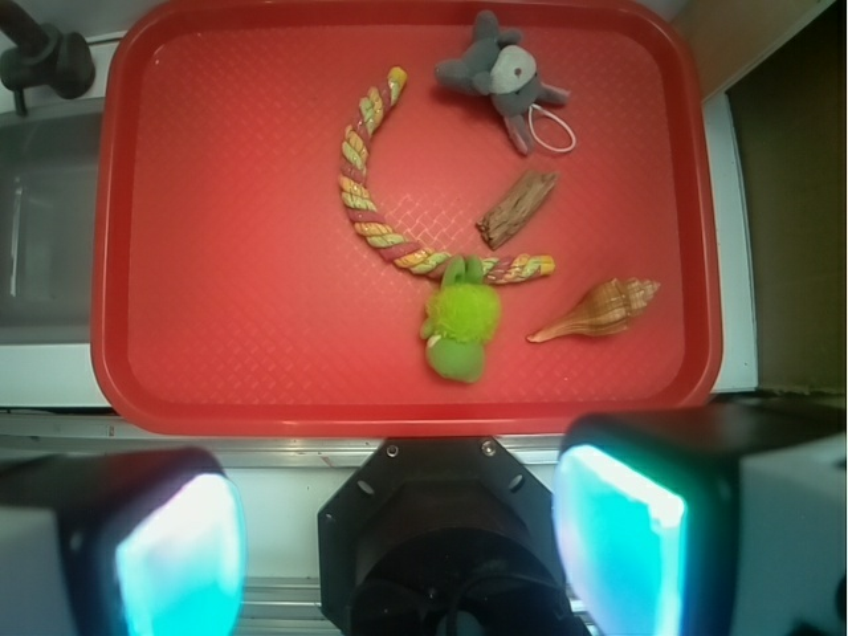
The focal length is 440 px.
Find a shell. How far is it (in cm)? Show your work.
Location: (604, 308)
Opposite edges: (583, 298), (610, 334)
Apparent size = sqrt((610 - 583)^2 + (334 - 298)^2) = 45 px
Actual size ≈ 2.8 cm
Distance = focal length * actual size / apparent size = 440 * 2.8 / 45 = 27.4 cm
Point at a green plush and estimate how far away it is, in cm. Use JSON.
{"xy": [460, 325], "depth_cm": 25.6}
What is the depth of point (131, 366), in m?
0.28
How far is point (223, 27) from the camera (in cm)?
30.1
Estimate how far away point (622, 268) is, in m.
0.29
